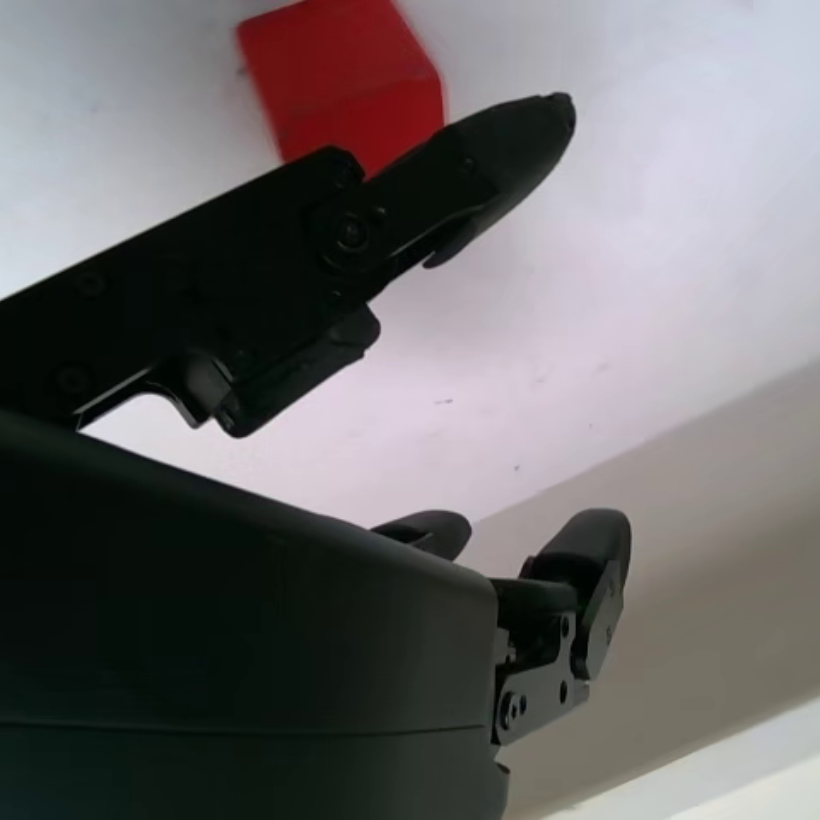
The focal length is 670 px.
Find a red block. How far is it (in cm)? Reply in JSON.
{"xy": [335, 70], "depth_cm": 17.6}
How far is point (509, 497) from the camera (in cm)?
55.5
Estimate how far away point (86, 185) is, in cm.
21.6
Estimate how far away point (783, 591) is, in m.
0.569
